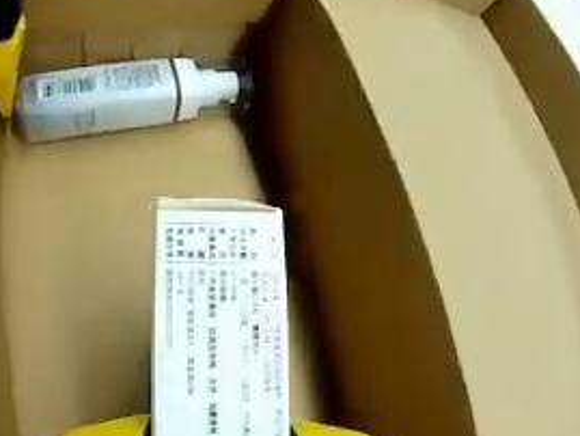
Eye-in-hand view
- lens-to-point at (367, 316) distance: 187 mm
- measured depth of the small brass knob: Not in frame
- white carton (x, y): (221, 383)
